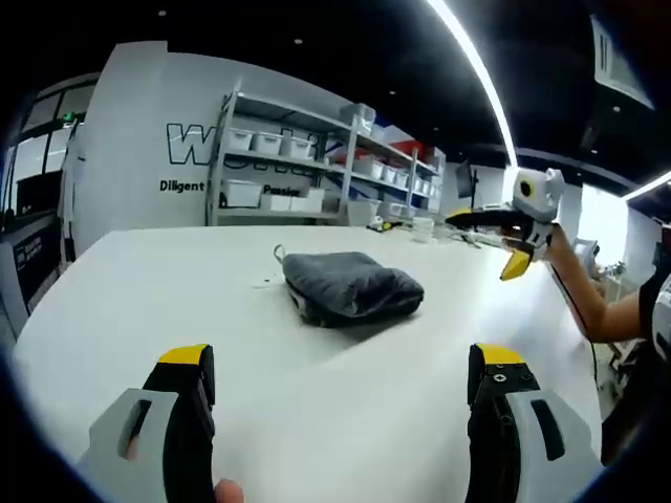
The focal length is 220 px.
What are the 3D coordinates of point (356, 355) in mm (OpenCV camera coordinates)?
(19, 118, 231)

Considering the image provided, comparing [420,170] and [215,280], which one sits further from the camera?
[420,170]

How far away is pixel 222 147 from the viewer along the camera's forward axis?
1574mm

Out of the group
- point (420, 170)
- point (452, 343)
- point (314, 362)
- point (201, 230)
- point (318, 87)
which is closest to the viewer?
point (314, 362)

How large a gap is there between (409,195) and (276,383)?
384.0cm

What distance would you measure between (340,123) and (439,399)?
2773 millimetres

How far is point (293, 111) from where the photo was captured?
2.005 meters

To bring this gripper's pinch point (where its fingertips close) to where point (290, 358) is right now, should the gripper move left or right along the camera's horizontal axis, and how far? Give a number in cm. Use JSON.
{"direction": "left", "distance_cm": 4.9}

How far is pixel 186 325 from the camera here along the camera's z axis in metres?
0.215

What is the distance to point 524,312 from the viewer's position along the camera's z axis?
0.365 m

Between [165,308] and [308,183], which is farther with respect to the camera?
[308,183]

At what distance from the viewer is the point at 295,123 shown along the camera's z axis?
2.477 m

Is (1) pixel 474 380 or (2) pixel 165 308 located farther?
(2) pixel 165 308

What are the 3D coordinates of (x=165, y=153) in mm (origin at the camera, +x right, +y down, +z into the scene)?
(-1857, -1037, 1637)

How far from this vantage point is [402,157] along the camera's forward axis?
3523mm

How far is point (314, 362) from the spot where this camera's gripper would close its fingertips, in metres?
0.111

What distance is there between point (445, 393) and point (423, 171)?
4.883 metres

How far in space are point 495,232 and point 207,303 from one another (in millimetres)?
468

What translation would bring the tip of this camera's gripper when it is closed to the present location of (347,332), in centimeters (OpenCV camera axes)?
(1.2, 5.5, 15.0)

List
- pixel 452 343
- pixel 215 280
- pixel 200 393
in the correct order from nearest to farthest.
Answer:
pixel 200 393, pixel 452 343, pixel 215 280

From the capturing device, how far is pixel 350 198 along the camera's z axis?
3599 mm

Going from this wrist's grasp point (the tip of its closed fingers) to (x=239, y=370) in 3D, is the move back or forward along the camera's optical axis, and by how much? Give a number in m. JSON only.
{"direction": "forward", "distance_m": 0.051}

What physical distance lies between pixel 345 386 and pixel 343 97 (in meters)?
3.867

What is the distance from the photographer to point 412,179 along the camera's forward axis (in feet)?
11.708

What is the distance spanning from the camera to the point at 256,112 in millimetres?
2049

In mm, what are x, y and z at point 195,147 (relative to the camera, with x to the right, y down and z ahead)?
(-1590, -1143, 1867)

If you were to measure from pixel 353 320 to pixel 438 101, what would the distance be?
3801mm
